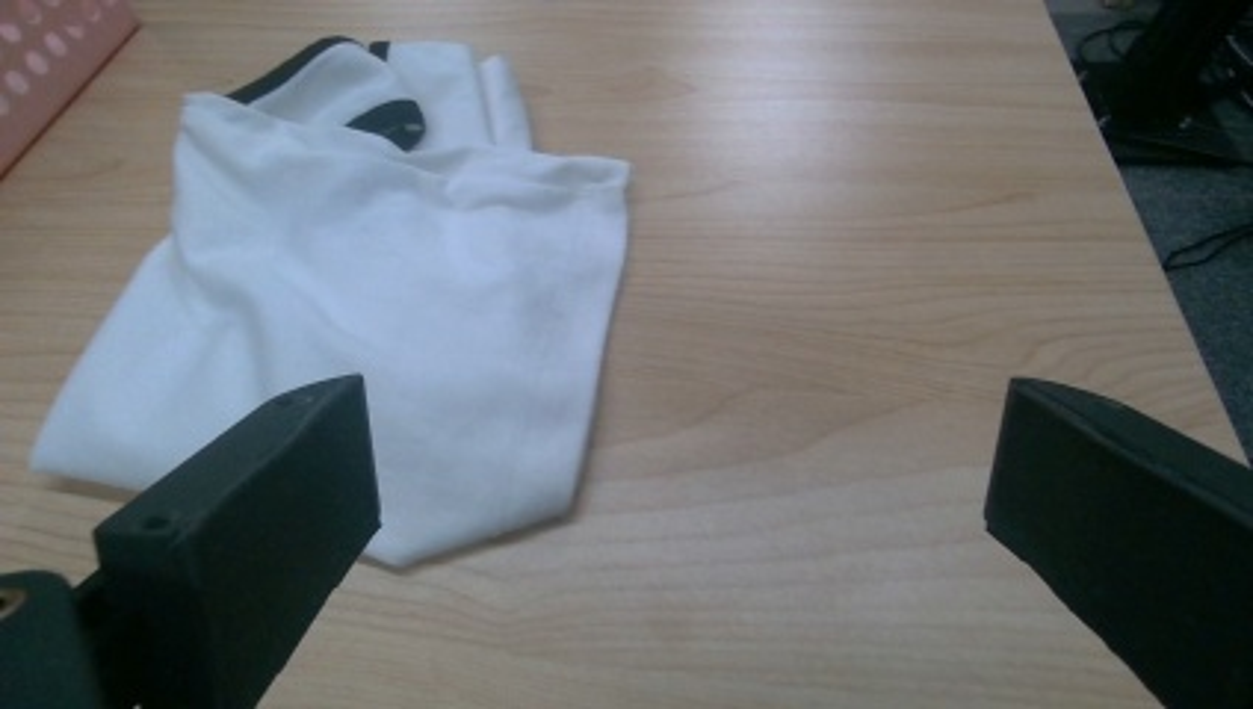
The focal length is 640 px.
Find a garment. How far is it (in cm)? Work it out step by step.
Pixel: (385, 311)
Endpoints: (167, 236), (601, 352)
Size in the image = √((601 − 167)² + (352 − 236)²) = 449 px
Real size ≈ 16.0 cm
Depth = focal length × real size / size in the image = 640 × 16.0 / 449 = 22.8 cm
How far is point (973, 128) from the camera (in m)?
0.266
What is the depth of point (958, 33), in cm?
30.2
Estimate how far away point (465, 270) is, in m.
0.221
